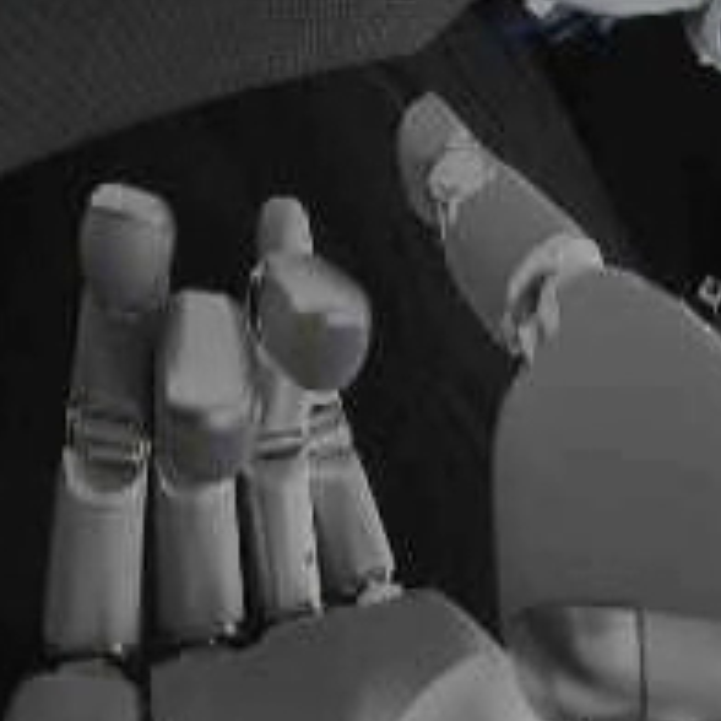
Q1. Please tell me the depth of pixel column 413, row 12 as seen from the camera. (in m) Answer in a sentence.
A1. It's 0.501 meters away.

Q2. Out of pixel column 64, row 38 and pixel column 597, row 148, which one is the farther away? Tell me briefly.
A2. Looks like pixel column 597, row 148.

Q3. How far from the camera would you say pixel column 1, row 34 is? (in m) Tell me briefly.
A3. About 0.168 meters from the camera.

Q4. How far away from the viewer does pixel column 75, row 75 sit? (in m) Answer in a sentence.
A4. That's 0.229 meters.

Q5. Does the gap between the lens and pixel column 292, row 5 exceed 0.72 meters? (yes/no)
A5. No.

Q6. what depth is pixel column 469, row 60 at
(in m) Answer in a sentence.
A6. I'd estimate 1.433 meters.

